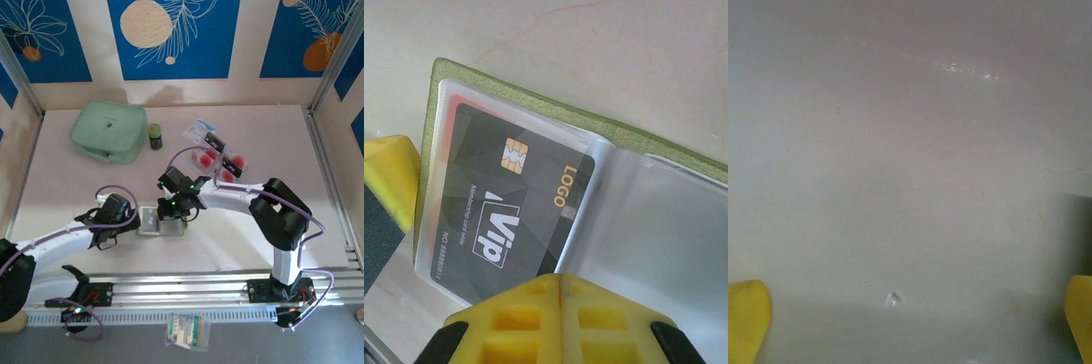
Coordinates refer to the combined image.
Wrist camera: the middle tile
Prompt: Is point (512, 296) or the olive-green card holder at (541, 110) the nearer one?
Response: point (512, 296)

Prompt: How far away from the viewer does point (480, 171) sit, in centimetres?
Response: 10.9

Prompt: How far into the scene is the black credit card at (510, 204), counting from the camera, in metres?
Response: 0.107

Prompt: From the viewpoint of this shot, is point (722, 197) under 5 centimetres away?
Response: nope

